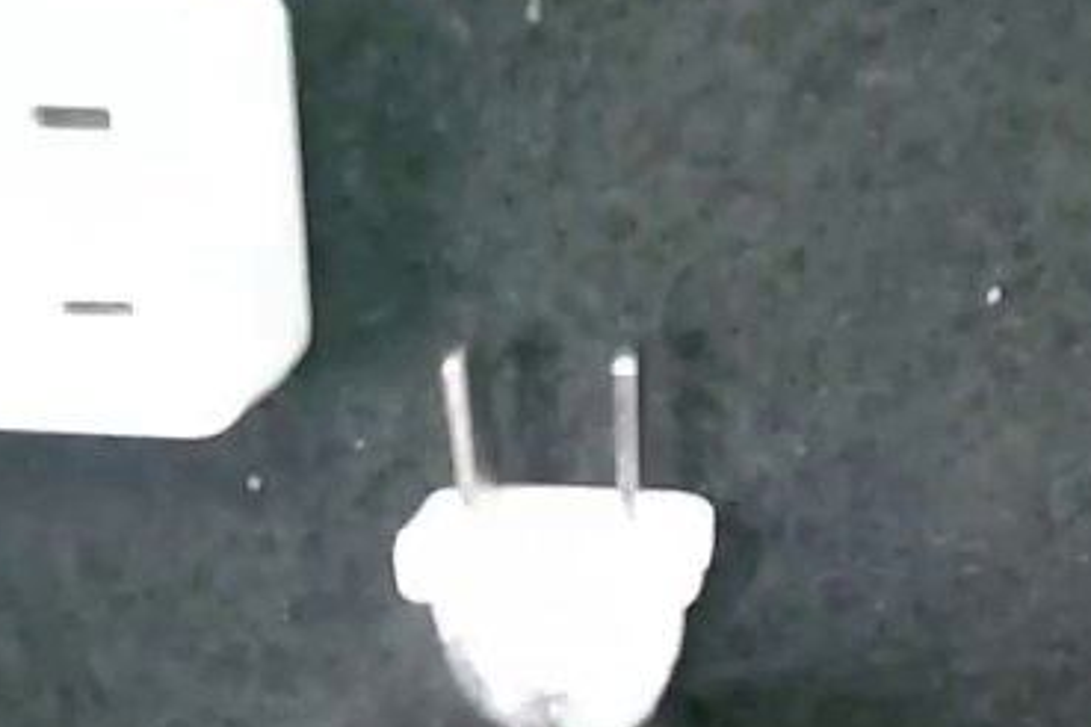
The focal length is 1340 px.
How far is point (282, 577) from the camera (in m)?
0.117
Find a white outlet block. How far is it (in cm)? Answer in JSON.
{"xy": [7, 169], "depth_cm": 8.4}
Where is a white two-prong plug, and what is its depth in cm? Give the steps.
Pixel: (560, 592)
Opposite edges: (397, 572), (677, 645)
Span in the image = sqrt((677 - 397)^2 + (645 - 572)^2) = 289 px
Physical span ≈ 2.4 cm
Depth = focal length * physical span / span in the image = 1340 * 2.4 / 289 = 11.1 cm
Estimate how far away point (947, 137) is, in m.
0.101
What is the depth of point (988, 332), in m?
0.107
